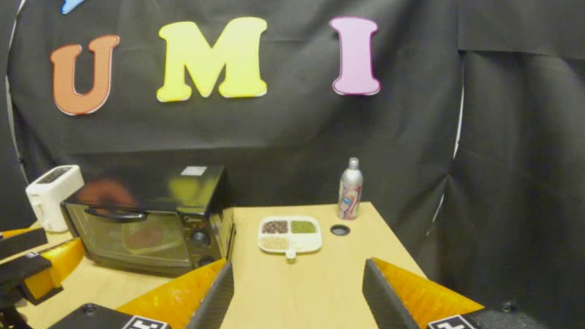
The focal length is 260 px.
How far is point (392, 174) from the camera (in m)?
0.859
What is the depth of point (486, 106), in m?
0.640
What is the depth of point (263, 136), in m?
0.785
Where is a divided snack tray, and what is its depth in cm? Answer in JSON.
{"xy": [289, 234], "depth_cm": 63.2}
